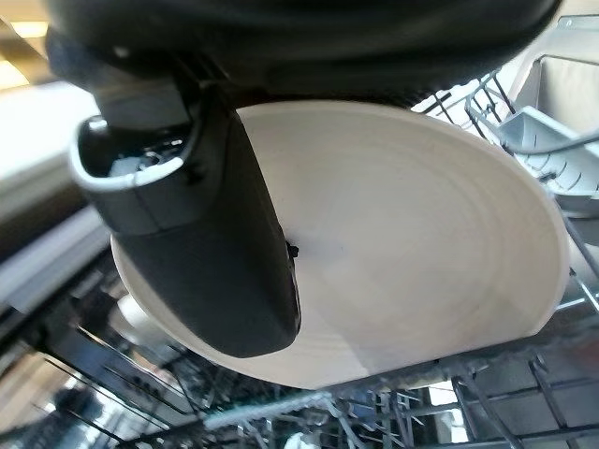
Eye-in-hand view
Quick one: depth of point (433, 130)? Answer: 8.3 cm.
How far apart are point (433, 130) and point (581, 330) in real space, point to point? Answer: 16.4 cm.
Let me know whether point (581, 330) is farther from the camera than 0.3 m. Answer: No.
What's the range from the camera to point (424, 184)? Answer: 11.4 cm.
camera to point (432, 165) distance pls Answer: 10.3 cm.
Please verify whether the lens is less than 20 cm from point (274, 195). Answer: Yes.
